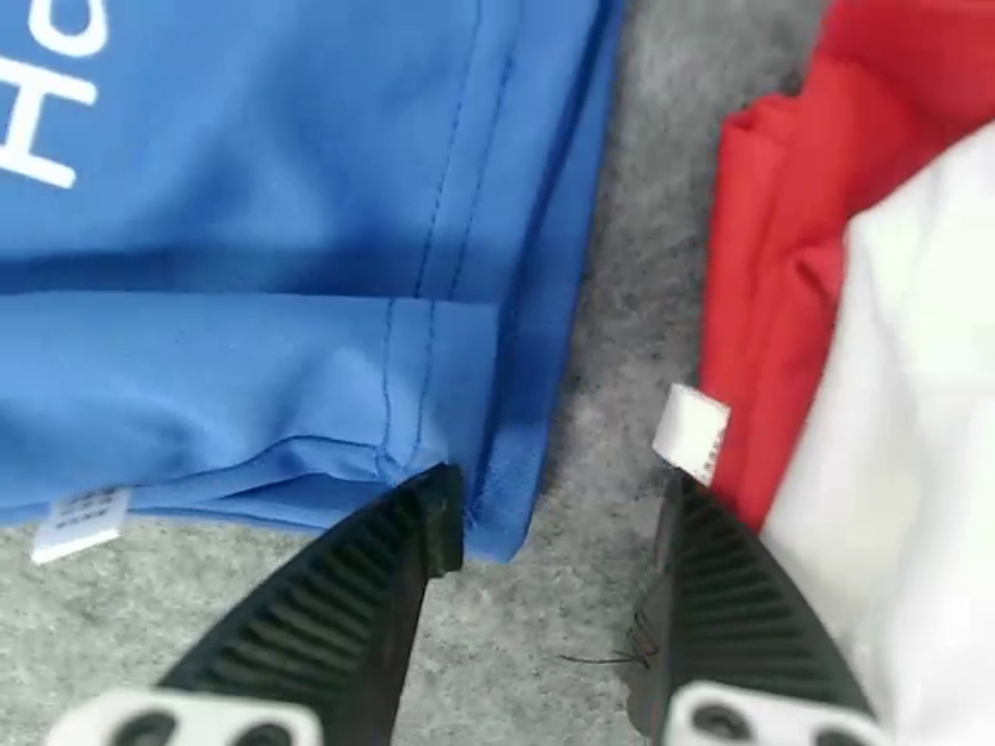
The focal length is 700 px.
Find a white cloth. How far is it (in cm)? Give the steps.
Position in the image: (879, 527)
Edges: (879, 205), (879, 715)
Size in pixels = 715 - 205 = 510 px
Real size ≈ 6.4 cm
Depth = focal length · real size / size in pixels = 700 · 6.4 / 510 = 8.8 cm
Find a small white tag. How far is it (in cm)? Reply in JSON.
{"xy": [84, 521], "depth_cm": 12.1}
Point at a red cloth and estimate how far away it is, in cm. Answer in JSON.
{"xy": [899, 84], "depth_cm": 9.7}
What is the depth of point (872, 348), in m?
0.094
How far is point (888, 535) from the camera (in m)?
0.090
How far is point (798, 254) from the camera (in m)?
0.105
